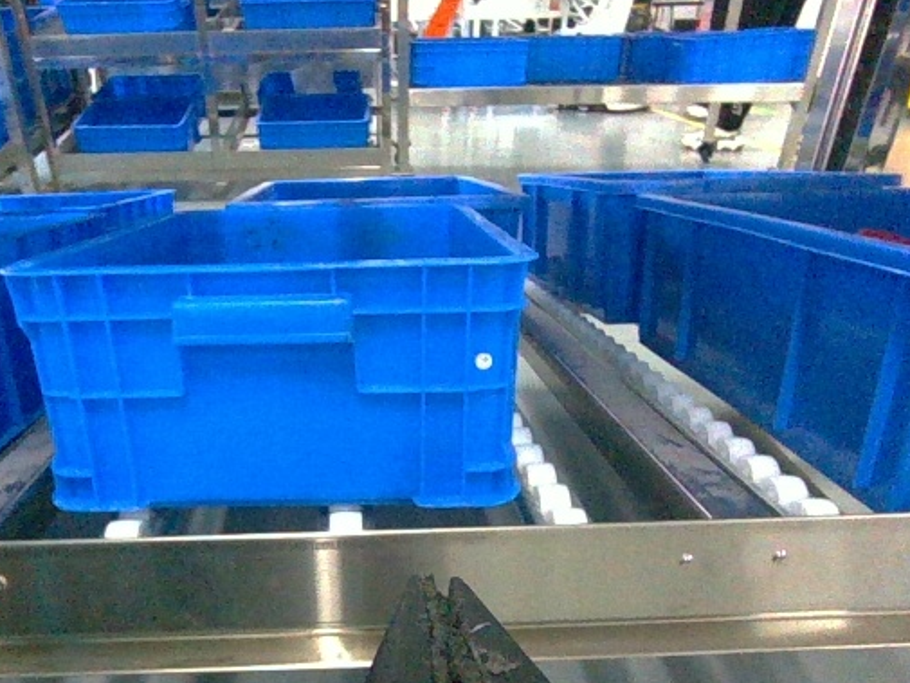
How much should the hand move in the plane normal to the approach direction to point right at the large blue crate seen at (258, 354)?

Move the gripper 8 cm left and 10 cm down.

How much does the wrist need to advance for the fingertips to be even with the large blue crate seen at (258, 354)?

Around 33 cm forward.

